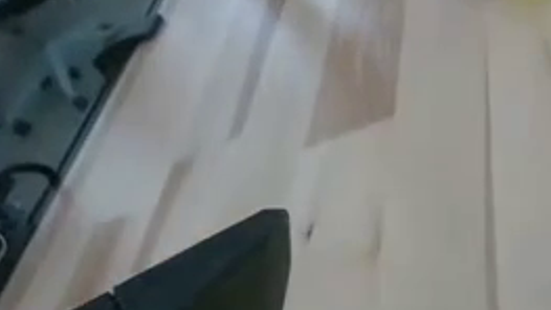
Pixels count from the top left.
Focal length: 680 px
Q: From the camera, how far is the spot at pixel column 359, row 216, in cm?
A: That's 25.8 cm.
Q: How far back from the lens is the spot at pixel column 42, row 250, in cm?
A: Roughly 40.0 cm from the viewpoint.
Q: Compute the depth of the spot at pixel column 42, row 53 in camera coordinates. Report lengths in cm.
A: 342.8 cm from the camera.
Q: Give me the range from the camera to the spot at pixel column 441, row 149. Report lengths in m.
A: Close to 0.254 m.
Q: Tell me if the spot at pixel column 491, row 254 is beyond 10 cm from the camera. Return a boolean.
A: True
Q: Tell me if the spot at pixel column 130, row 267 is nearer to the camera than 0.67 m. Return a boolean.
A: True
